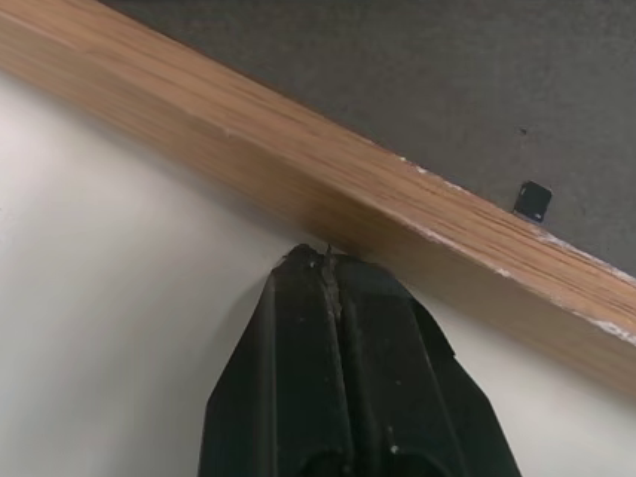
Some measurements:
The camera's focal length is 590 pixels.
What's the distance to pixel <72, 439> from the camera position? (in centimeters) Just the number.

8.7

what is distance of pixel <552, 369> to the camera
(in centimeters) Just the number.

10.8

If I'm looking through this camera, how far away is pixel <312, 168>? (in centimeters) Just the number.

8.0

